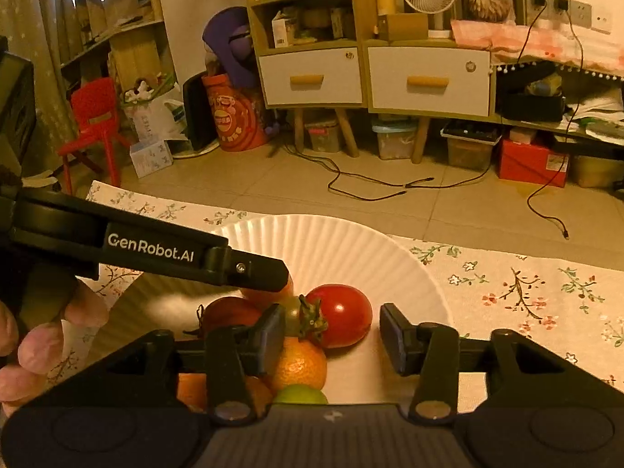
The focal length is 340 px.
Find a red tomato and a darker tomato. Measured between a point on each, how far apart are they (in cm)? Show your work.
Red tomato: pixel (342, 315), depth: about 16.1 cm
Darker tomato: pixel (230, 312), depth: about 17.8 cm
Offset across the image: about 6.1 cm
Depth offset = 17.8 - 16.1 = 1.7 cm
Distance = sqrt(offset across the image^2 + depth offset^2) = sqrt(6.1^2 + 1.7^2) = 6.3 cm
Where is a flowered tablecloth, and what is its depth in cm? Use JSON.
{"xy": [563, 310], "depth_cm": 18.5}
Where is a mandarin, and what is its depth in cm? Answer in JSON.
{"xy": [298, 365], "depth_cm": 15.9}
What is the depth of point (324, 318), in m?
0.161
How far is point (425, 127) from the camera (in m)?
1.018
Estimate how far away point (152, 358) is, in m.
0.072
